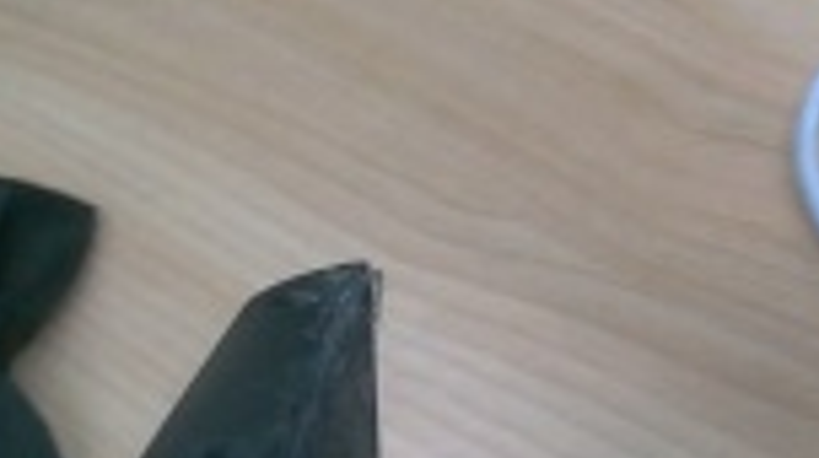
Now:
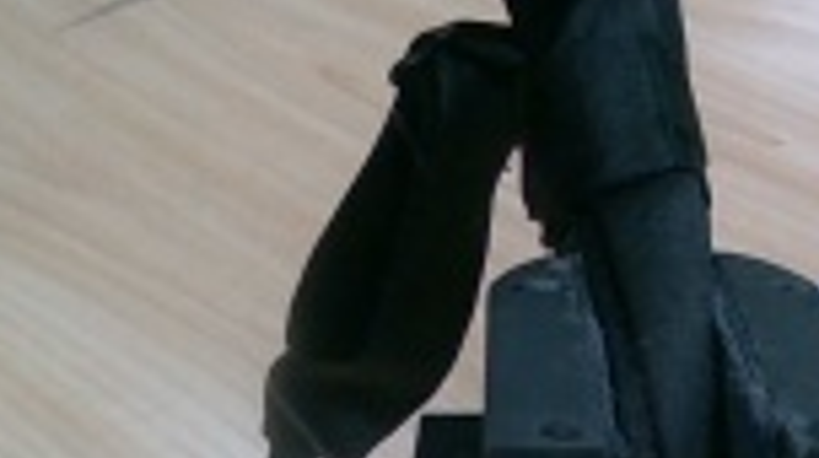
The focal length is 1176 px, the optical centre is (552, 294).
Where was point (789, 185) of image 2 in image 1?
out of view
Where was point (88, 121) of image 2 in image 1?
out of view
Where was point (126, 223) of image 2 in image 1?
[127, 23]
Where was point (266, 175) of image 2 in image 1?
out of view
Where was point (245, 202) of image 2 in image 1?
out of view
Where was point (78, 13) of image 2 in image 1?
out of view
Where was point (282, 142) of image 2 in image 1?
out of view
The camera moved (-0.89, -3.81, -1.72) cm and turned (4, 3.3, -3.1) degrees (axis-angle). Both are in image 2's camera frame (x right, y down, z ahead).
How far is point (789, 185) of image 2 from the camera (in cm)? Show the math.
In image 1: out of view, so can't triangulate
Depth by eye ≈ 34.6 cm
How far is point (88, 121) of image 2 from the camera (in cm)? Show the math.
In image 1: out of view, so can't triangulate
Depth by eye ≈ 36.9 cm
